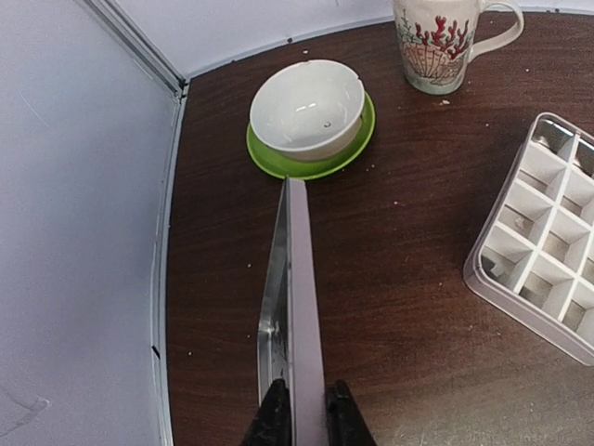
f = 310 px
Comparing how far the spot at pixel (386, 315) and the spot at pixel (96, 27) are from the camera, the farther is the spot at pixel (96, 27).
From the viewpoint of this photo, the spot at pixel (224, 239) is 34.7 cm away.
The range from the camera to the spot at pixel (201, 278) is 34.0 cm.
